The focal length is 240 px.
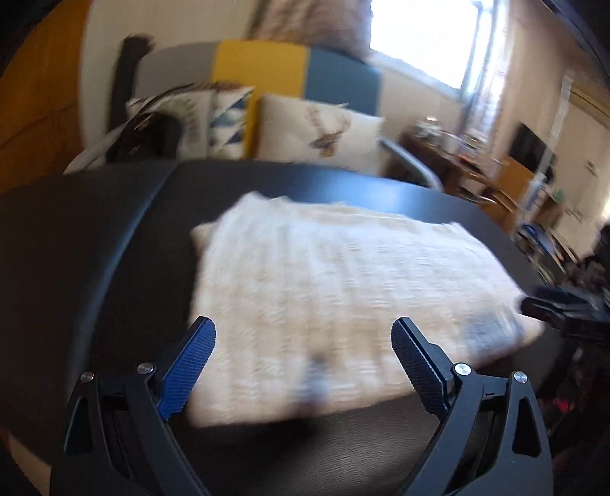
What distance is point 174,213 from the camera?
272mm

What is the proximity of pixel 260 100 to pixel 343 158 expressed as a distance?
40.6 cm

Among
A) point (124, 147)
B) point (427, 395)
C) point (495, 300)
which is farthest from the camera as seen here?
point (124, 147)

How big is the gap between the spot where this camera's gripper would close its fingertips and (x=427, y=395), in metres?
0.081

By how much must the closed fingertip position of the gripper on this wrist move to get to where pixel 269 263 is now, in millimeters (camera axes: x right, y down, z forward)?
(-28, -27, 74)

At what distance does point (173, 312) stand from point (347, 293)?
0.149m

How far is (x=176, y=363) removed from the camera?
72 millimetres

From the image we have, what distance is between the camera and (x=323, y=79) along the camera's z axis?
79.8 cm

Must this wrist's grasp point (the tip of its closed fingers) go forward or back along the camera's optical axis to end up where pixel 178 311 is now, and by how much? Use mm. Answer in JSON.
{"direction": "forward", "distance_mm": 47}

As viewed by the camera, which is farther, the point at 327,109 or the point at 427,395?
the point at 327,109

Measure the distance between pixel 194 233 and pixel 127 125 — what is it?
0.774 m

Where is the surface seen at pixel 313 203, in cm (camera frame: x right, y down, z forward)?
(1.6, -7.2, 32.6)

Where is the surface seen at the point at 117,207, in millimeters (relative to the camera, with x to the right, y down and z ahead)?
(-274, -70, 264)

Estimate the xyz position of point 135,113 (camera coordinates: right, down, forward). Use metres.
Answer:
(-0.640, -0.543, 0.607)

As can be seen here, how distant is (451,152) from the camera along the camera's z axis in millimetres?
1087

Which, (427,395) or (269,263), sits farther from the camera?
(269,263)

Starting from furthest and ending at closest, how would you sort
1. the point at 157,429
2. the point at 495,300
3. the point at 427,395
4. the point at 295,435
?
the point at 495,300, the point at 295,435, the point at 427,395, the point at 157,429

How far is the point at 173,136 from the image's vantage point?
0.625 m

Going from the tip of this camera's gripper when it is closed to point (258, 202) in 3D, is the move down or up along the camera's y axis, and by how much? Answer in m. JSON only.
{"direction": "up", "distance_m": 0.098}

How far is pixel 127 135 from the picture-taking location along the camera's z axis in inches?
23.40

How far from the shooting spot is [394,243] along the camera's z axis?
251 millimetres

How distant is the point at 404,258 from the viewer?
23.4cm

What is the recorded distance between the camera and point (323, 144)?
31.99 inches

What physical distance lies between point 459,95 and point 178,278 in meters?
1.894

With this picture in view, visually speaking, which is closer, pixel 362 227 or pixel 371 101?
pixel 362 227

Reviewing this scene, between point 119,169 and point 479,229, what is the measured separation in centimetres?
74.1

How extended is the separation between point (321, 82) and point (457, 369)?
107.2cm
